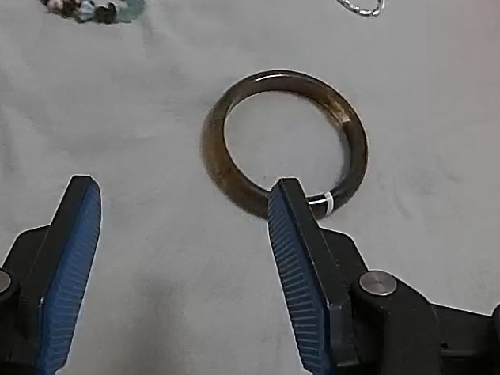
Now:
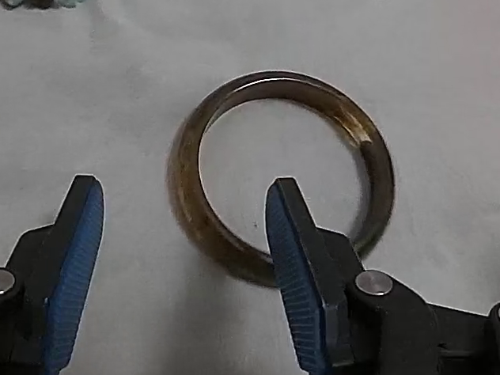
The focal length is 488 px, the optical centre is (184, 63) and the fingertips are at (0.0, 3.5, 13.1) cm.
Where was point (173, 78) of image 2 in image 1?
[205, 74]
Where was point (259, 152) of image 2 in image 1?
[269, 129]
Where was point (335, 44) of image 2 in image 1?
[327, 51]
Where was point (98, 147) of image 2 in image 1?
[153, 122]
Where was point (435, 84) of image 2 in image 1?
[408, 84]
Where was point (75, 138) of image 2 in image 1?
[136, 115]
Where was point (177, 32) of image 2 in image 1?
[208, 41]
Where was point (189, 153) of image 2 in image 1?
[217, 127]
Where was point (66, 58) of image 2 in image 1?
[127, 59]
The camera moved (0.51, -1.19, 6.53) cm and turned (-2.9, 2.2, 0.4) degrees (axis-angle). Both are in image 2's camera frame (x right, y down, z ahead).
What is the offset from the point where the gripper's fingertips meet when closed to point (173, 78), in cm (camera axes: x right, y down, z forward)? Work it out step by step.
Match in image 1: (205, 74)
Lens distortion: small
With the camera's turn undone = (205, 74) rotated by (2.9, -2.2, -0.4) degrees = (186, 49)
Shift in y = 49 - 78 = -29 px
Pixels from centre = 49 - 63 = -14 px
Depth = (focal length · move down - pixels from centre · move ahead) / shift = (488 · (-1.19) - (-14) · 6.53) / (-29) = (-580.72 - (-91.42)) / (-29) = -489.3 / (-29) = 16.9 cm
Right of the camera = (x - centre x) · depth / focal length = (173 - 184) · 16.9 / 488 = -0.4 cm
Down from the camera = (y - centre y) · depth / focal length = (78 - 63) · 16.9 / 488 = 0.5 cm
Offset = (right, down, depth) - fingertips = (-0.4, 0.5, 16.9) - (0.0, 3.5, 13.1) = (-0.4, -3.0, 3.8) cm
Is that point where the fingertips would close? no
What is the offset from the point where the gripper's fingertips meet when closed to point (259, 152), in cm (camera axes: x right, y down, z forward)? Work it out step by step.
Match in image 1: (269, 129)
Lens distortion: small
With the camera's turn undone = (269, 129) rotated by (2.9, -2.2, -0.4) degrees = (250, 103)
Shift in y = 103 - 152 = -49 px
Pixels from centre = 103 - 63 = 40 px
Depth = (focal length · move down - pixels from centre · move ahead) / shift = (488 · (-1.19) - 40 · 6.53) / (-49) = (-580.72 - 261.2) / (-49) = -841.92 / (-49) = 17.2 cm
Right of the camera = (x - centre x) · depth / focal length = (259 - 184) · 17.2 / 488 = 2.6 cm
Down from the camera = (y - centre y) · depth / focal length = (152 - 63) · 17.2 / 488 = 3.1 cm
Offset = (right, down, depth) - fingertips = (2.6, 3.1, 17.2) - (0.0, 3.5, 13.1) = (2.6, -0.4, 4.1) cm
Is that point where the fingertips would close? no
